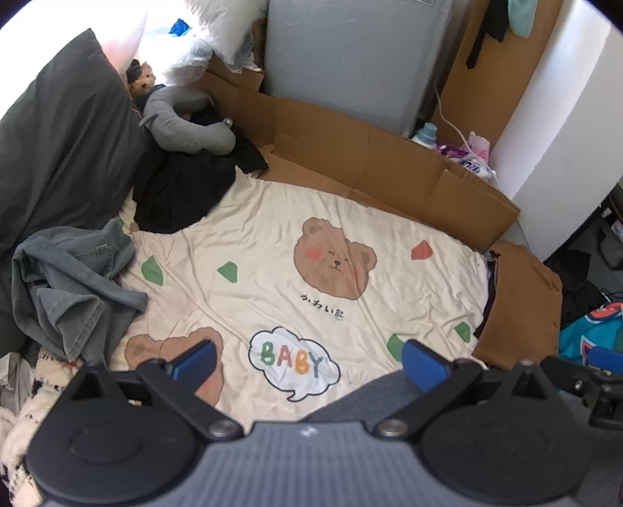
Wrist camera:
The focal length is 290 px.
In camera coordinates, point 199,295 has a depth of 57.7 cm.
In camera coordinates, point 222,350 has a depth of 52.7 cm.
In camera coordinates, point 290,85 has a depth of 67.3 cm.
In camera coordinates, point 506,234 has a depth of 65.6 cm.
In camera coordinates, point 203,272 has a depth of 60.5 cm.
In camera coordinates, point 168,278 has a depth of 57.4 cm.
